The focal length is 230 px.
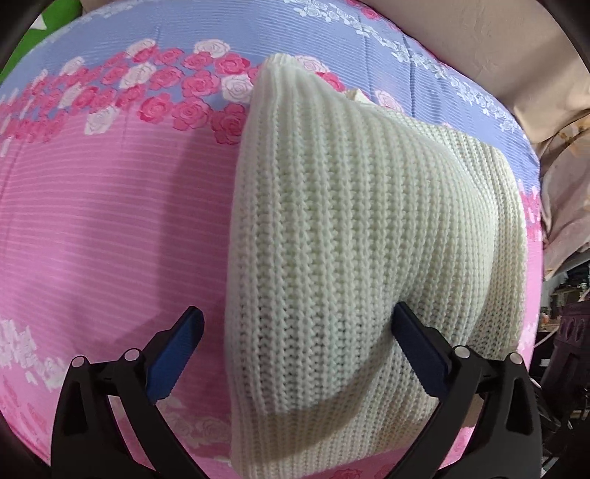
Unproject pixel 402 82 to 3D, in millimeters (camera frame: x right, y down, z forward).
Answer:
(135, -197, 209)

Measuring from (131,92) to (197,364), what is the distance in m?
0.219

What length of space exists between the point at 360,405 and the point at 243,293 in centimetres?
9.2

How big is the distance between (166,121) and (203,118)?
0.029 m

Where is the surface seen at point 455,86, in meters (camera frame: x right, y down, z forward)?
(0.268, -0.258, 0.239)

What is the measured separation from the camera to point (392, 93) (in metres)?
0.200

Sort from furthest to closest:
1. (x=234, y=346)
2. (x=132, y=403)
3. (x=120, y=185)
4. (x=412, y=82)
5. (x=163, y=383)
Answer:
(x=412, y=82) → (x=120, y=185) → (x=234, y=346) → (x=163, y=383) → (x=132, y=403)

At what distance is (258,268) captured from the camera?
0.083 metres

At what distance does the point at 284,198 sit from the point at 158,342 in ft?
0.248

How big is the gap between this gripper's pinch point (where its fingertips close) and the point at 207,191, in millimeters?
85

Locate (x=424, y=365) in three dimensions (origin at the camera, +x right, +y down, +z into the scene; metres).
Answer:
(0.052, 0.050, 0.070)

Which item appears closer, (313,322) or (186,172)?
(313,322)

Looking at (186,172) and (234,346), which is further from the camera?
(186,172)

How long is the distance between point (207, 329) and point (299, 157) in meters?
0.107

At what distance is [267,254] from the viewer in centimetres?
8.3

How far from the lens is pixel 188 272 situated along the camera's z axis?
0.404 feet

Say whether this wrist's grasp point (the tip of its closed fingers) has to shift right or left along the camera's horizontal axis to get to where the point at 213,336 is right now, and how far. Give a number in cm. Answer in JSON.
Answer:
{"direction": "left", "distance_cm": 4.8}

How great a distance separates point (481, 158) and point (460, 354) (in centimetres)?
18.3

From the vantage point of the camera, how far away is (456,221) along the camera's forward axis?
9.6 cm

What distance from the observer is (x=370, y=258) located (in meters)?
0.091

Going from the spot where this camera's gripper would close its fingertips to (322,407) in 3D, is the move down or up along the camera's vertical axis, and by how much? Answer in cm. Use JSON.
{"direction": "down", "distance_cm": 4.1}

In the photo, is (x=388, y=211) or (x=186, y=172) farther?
(x=186, y=172)

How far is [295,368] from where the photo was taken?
79 millimetres

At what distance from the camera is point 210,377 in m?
0.115

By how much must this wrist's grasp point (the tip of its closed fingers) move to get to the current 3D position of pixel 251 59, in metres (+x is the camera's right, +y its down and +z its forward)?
(-0.040, -0.205, 0.030)

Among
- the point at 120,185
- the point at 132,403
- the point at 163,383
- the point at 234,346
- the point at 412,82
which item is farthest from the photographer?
the point at 412,82

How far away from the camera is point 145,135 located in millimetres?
126
